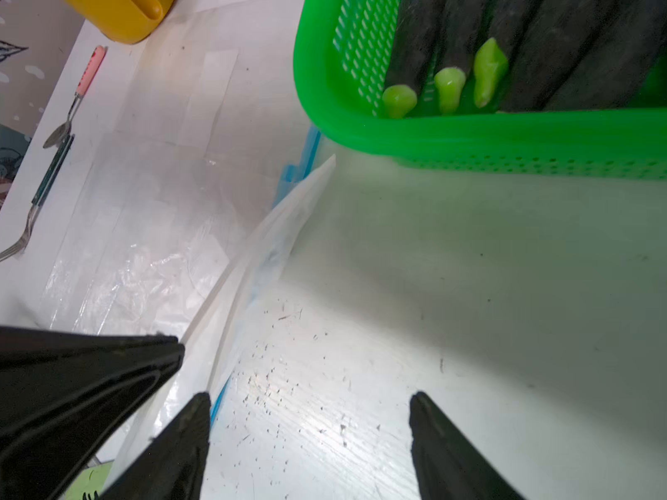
My fingers reach the eggplant near (x=416, y=28) once I move 8 cm to the right, 13 cm up and 19 cm forward.
Aligning the TCP with the green basket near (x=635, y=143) requires a shift to the right.
Along the gripper's pointing direction, the green basket lies ahead of the fingertips by 4 cm.
